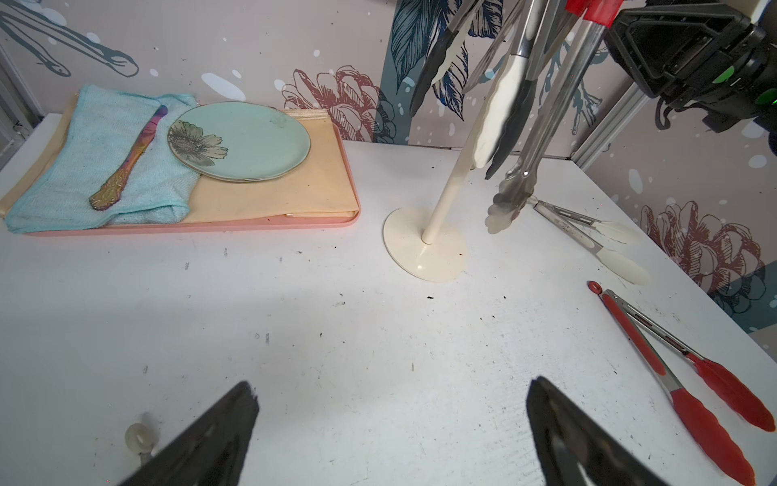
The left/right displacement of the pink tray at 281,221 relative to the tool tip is 142 millimetres to the left.
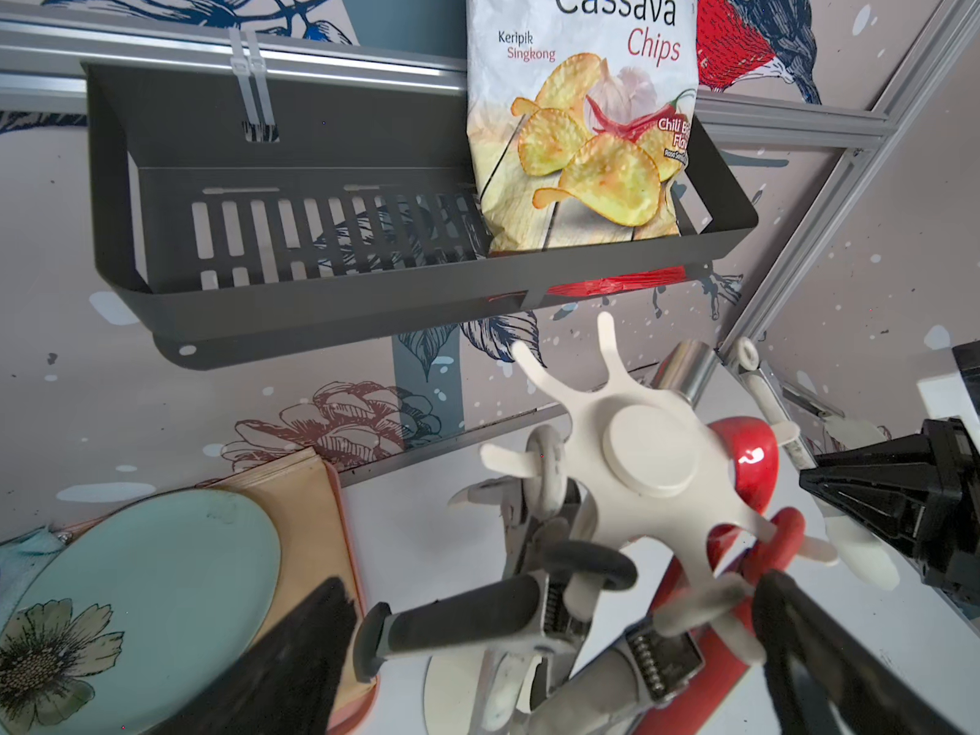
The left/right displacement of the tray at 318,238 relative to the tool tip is 139 millimetres to the left.
